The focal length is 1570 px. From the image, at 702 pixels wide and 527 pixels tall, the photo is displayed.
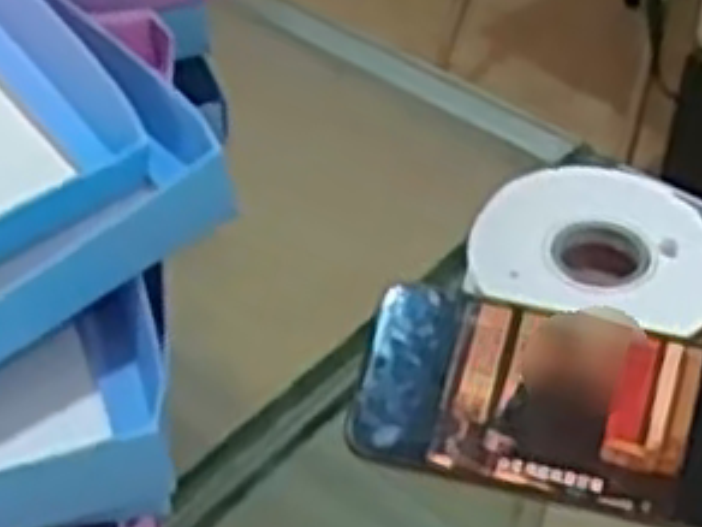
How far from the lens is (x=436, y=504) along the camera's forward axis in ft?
2.944

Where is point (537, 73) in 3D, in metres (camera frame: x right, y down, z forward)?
(0.297, -0.302, 2.559)

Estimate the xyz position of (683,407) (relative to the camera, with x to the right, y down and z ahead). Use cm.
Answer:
(12.7, 5.5, 60.5)

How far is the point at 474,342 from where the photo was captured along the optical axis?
0.627m

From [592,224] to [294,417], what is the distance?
6.02 inches

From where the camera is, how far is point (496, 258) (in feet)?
2.169

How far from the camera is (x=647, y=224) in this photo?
680 millimetres

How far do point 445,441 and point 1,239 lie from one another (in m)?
0.213

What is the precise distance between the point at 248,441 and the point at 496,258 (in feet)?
0.429

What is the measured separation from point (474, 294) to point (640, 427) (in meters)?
0.090

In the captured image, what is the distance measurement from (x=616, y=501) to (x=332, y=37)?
0.330 m

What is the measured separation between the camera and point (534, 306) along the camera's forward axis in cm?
63.4

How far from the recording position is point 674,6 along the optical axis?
203.3cm

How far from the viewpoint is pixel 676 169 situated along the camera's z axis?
6.829 ft

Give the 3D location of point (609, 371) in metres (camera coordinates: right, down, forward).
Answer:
(0.101, 0.042, 0.617)

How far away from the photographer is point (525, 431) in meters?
0.607

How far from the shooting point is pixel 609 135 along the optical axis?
2.467m
